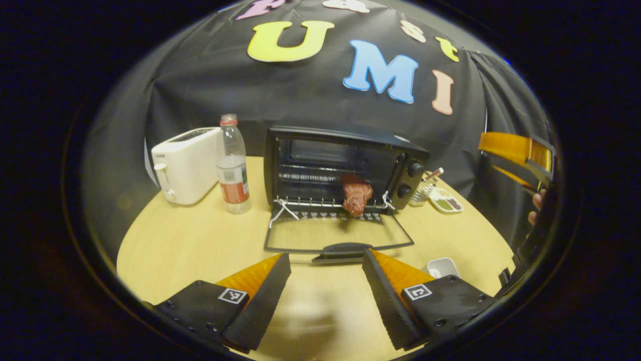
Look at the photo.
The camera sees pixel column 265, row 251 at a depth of 24.5 cm.
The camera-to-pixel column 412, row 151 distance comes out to 29.0 cm.
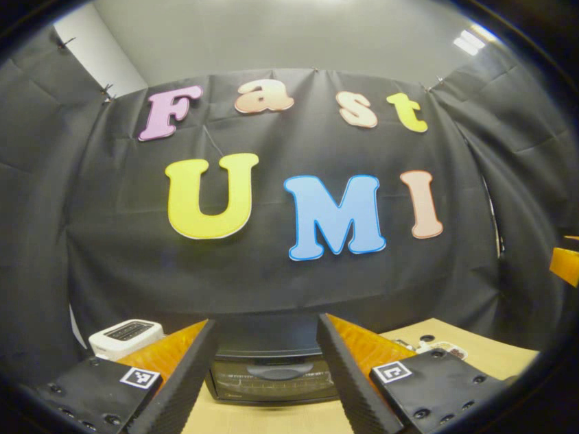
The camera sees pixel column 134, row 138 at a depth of 77.4 cm.
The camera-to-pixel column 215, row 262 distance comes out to 67.7 cm.
